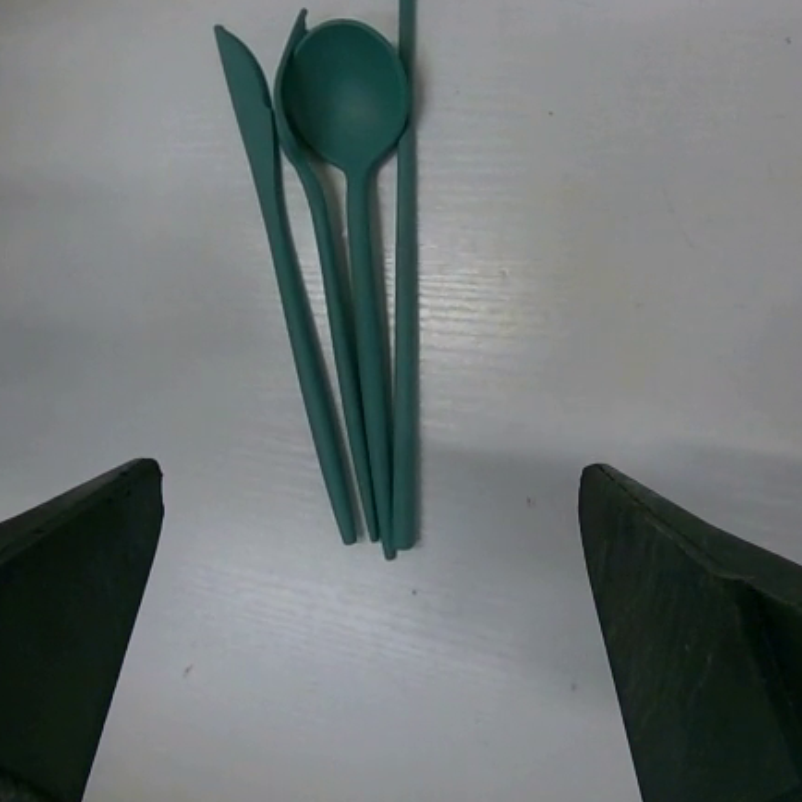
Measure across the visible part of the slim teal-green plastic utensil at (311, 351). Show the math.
Actual size: about 18.1 cm
Edge pixels: (235, 37), (356, 534)
Size in the image = sqrt((356 - 235)^2 + (534 - 37)^2) = 512 px
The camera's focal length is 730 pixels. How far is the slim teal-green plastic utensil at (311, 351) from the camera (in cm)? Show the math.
Depth = focal length * actual size / size in the image = 730 * 18.1 / 512 = 25.8 cm
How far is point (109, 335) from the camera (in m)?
0.280
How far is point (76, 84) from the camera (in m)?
0.277
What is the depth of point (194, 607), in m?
0.276
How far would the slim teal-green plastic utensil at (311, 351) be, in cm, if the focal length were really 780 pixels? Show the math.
Depth = focal length * actual size / size in the image = 780 * 18.1 / 512 = 27.6 cm
